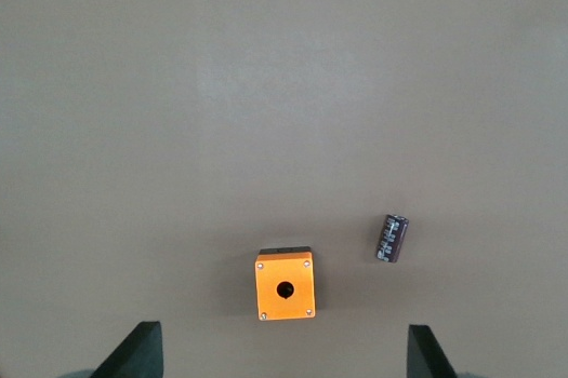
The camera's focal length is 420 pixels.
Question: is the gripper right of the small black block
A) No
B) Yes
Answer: A) No

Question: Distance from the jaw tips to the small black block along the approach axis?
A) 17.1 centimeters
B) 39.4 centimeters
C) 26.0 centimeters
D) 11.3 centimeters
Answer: B) 39.4 centimeters

